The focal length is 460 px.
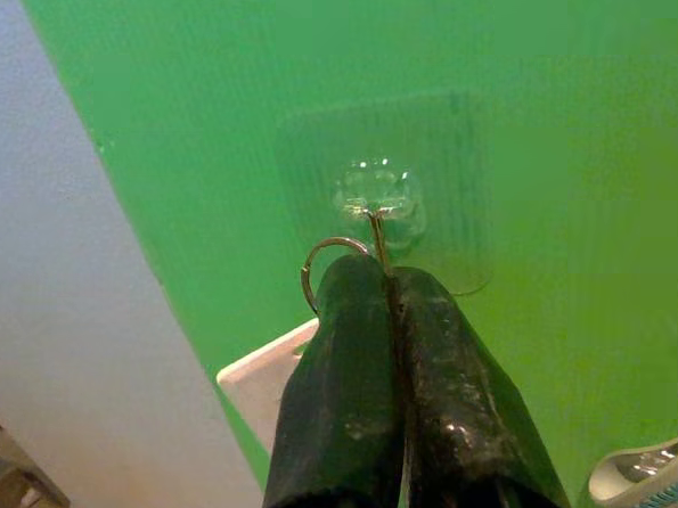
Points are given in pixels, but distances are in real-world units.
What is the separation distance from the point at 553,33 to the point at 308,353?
83mm

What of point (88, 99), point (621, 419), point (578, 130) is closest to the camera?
point (578, 130)

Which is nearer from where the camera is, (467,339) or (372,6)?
(467,339)

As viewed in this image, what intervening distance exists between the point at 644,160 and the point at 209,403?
9.25 inches

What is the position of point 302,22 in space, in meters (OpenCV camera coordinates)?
(-0.009, -0.058, 0.113)

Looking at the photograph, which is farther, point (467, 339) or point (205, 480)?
point (205, 480)

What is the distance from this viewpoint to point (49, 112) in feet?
0.59

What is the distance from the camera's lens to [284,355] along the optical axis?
0.12 metres

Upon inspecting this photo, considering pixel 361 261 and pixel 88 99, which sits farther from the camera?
pixel 88 99

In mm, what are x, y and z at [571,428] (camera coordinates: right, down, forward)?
(74, 55, 143)

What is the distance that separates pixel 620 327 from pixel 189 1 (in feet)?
0.47

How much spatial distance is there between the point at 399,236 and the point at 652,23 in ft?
0.23

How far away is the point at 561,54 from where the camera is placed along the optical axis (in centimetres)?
9.5

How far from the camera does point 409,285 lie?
88 millimetres

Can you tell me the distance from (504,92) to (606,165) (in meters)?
0.03

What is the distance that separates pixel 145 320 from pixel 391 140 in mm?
175

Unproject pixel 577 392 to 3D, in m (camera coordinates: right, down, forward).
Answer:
(0.072, 0.042, 0.136)

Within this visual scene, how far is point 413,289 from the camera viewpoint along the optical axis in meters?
0.08

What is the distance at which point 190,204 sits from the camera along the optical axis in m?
0.16

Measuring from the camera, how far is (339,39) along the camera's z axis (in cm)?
11.1

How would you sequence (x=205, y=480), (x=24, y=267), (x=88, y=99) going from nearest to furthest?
1. (x=88, y=99)
2. (x=24, y=267)
3. (x=205, y=480)

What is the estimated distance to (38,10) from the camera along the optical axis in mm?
143

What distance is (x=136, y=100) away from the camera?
14.8 cm
